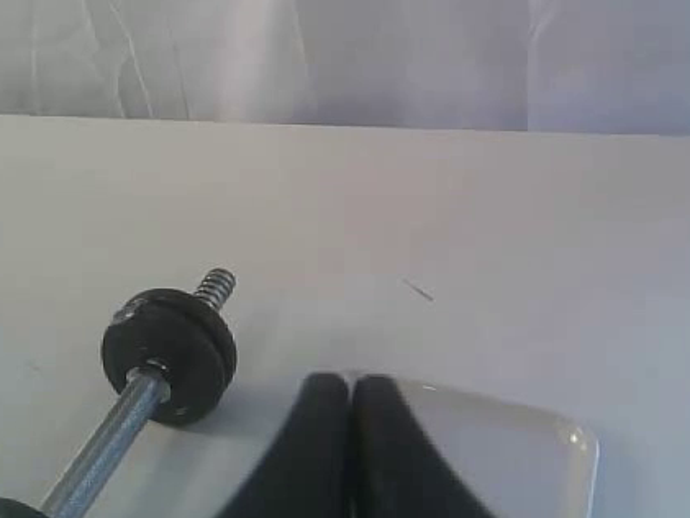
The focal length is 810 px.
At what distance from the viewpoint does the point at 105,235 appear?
30.83 inches

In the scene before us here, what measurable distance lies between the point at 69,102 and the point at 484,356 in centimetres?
65.2

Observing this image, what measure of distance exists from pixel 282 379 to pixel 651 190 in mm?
417

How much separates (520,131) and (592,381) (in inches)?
15.20

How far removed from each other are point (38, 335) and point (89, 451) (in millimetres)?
214

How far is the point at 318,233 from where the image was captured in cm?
76.6

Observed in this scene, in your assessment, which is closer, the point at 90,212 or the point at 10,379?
the point at 10,379

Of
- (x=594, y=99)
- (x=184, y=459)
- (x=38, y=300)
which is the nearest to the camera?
(x=184, y=459)

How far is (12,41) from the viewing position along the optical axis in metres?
0.970

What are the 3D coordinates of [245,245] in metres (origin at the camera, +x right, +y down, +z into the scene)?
(-0.094, -0.013, 0.758)

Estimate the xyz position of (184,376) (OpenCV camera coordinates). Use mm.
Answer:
(-109, 79, 555)

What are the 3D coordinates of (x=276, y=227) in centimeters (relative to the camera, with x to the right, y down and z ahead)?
(-6.7, -3.1, 77.9)

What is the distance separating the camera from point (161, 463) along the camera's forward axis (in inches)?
22.22

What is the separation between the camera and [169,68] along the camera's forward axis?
0.951 meters

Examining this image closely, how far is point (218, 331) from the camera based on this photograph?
0.556 m

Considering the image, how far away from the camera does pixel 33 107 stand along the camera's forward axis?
102.5 centimetres

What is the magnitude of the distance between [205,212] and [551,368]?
373 millimetres

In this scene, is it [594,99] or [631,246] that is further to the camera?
[594,99]

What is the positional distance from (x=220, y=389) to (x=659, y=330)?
34.2cm

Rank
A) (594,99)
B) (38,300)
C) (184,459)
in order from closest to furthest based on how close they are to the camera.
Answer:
(184,459) → (38,300) → (594,99)

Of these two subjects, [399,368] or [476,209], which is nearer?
[399,368]

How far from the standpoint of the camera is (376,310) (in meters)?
0.676

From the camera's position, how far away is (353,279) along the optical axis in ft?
2.332
